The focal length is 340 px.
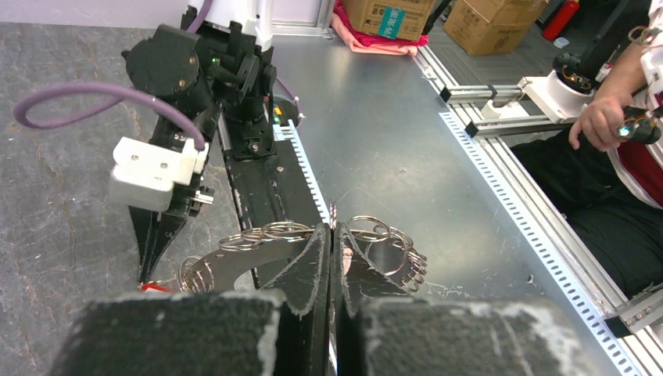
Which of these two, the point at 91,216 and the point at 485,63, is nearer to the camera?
the point at 91,216

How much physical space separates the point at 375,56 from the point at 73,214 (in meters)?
0.682

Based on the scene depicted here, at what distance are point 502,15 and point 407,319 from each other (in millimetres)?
3172

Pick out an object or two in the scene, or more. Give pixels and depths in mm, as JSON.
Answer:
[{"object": "boxes", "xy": [390, 16], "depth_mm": 761}]

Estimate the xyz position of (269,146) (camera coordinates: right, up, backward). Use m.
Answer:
(-0.110, 0.070, -0.553)

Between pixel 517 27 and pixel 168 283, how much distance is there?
10.836ft

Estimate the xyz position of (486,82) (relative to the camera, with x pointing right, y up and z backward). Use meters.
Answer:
(1.155, 0.820, -2.591)

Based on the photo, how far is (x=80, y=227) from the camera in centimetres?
41.0

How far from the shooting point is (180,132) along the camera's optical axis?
1.064ft

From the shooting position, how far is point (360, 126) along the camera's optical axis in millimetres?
653

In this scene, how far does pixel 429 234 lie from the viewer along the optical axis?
1.776 feet

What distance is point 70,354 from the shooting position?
0.100 feet

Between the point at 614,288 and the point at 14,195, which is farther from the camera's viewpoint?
the point at 614,288

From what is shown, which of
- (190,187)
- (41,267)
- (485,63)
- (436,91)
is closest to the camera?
(190,187)

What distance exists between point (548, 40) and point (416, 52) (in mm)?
3526

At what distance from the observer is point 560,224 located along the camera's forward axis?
0.639 metres

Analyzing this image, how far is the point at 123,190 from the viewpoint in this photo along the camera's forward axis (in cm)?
24.0

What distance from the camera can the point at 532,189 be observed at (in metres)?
0.680
